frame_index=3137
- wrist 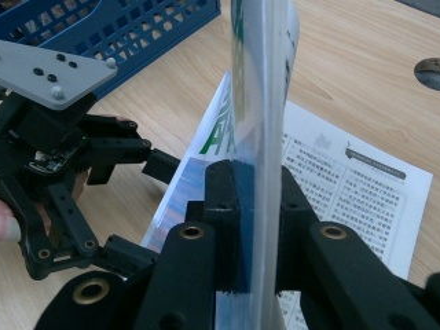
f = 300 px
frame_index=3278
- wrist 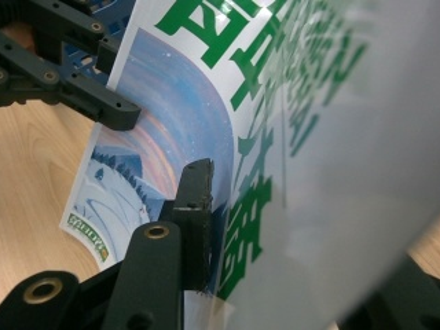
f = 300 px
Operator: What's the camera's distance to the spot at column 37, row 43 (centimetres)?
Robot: 19.9 cm
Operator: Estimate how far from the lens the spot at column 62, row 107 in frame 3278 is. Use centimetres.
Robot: 35.7 cm
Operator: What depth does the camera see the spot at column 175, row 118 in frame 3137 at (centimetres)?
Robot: 32.7 cm
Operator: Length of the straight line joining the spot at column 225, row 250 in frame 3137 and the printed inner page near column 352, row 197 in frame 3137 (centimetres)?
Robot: 21.6 cm
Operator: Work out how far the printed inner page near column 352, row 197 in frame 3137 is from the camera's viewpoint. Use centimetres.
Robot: 26.4 cm
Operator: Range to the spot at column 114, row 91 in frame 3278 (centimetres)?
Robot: 18.0 cm
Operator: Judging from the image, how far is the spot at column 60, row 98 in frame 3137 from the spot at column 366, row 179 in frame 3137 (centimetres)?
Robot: 24.9 cm
